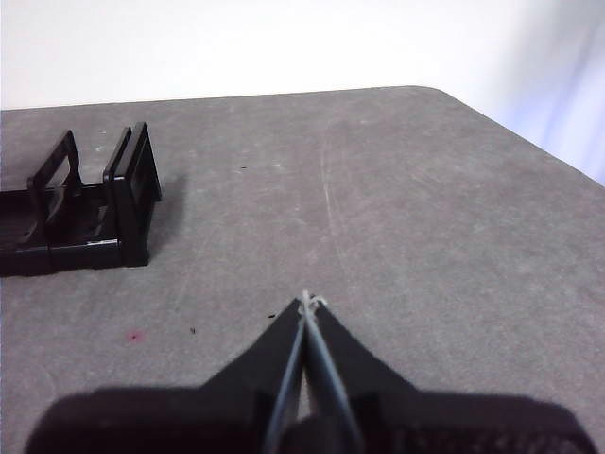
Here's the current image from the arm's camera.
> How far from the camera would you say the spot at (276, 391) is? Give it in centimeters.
7.9
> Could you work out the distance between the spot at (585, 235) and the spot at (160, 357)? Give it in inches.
14.3
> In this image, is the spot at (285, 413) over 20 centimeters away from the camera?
no
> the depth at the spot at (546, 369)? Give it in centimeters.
25.8
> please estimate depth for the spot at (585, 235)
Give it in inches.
14.9
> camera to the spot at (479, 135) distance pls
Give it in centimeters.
57.8
